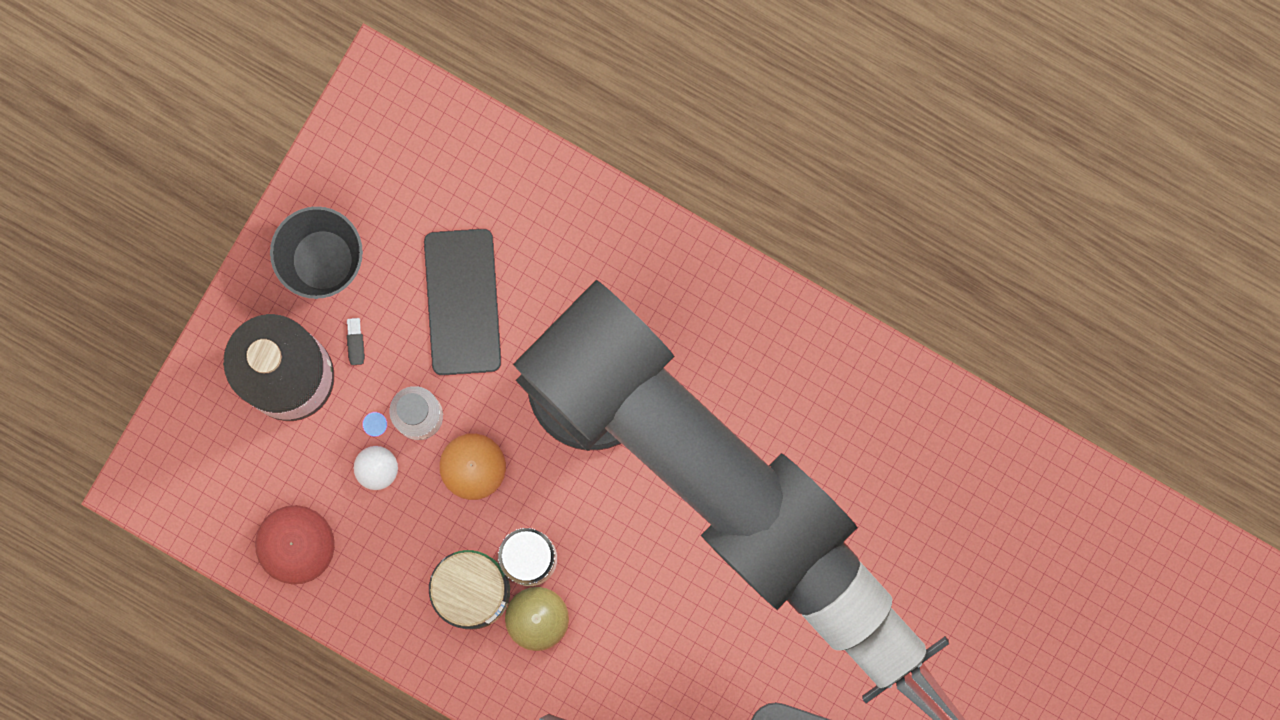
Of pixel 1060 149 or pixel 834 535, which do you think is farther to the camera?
pixel 1060 149

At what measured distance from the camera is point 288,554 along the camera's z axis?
177.01 inches

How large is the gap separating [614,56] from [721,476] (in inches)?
60.26

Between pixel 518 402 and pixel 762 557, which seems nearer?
pixel 762 557

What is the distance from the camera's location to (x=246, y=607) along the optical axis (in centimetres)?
549.6

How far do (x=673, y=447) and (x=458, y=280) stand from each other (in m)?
0.579

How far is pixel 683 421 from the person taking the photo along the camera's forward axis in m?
4.054

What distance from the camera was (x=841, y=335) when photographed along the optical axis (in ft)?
15.021

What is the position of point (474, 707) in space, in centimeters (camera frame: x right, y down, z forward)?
(-16.1, 33.8, 455.6)

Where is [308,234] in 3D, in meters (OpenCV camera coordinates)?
(-0.324, -0.123, 4.580)

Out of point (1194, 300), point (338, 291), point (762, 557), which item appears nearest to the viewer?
point (762, 557)

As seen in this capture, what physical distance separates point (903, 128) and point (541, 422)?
1.121 m

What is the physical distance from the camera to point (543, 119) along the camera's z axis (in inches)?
217.80

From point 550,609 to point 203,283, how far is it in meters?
1.148

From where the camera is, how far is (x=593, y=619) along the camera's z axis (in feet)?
14.964

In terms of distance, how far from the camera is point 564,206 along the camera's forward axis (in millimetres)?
4587

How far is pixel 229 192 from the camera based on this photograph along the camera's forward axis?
5527 millimetres

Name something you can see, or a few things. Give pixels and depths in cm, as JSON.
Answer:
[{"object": "coin", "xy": [374, 424], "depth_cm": 457.2}]
